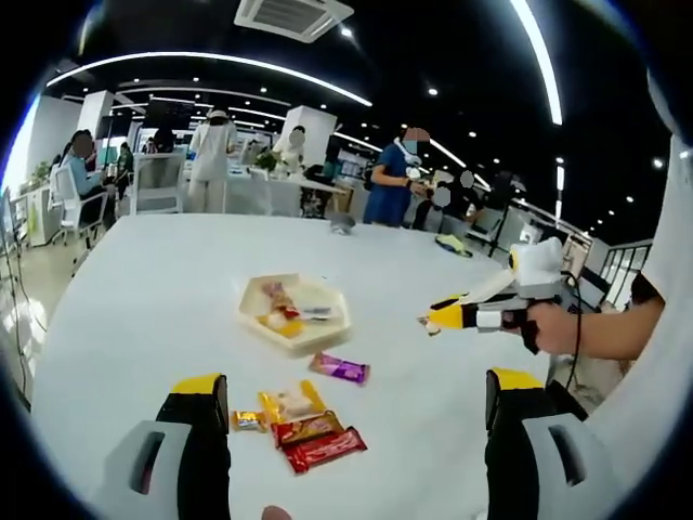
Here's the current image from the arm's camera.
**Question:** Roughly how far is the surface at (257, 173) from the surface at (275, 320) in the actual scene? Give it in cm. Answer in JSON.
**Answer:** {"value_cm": 192.6}

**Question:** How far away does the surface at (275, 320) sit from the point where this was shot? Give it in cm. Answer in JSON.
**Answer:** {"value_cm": 35.7}

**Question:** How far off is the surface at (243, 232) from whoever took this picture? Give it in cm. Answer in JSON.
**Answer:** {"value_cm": 73.5}

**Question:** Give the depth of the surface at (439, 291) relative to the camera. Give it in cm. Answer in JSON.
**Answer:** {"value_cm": 72.4}

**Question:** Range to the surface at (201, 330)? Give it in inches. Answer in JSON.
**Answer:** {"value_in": 12.0}

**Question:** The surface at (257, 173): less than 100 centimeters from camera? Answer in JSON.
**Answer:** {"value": false}

